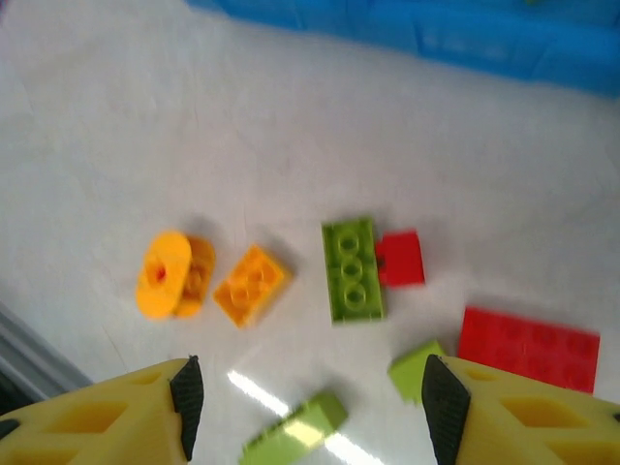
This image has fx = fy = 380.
How much distance separates the camera from the small red brick at column 398, row 259? Answer: 21.5 centimetres
I need the actual distance from the green plate at column 353, row 269 to the orange brick at column 250, row 283, not the on-screen one. Answer: 6.9 centimetres
Of the red plate at column 528, row 347 and the green plate at column 353, row 269, which is a longer way from the camera? Answer: the green plate
distance pixel column 416, row 138 and the lime brick at column 291, row 436 Answer: 20.2 centimetres
Can you tell if the lime brick at column 291, row 436 is more than 12 centimetres away from the camera? Yes or no? Answer: yes
Pixel column 170, row 56 is how far from the camera? Answer: 34.0 centimetres
How much distance separates the camera from the orange brick at column 250, row 283? Answer: 25.3 centimetres
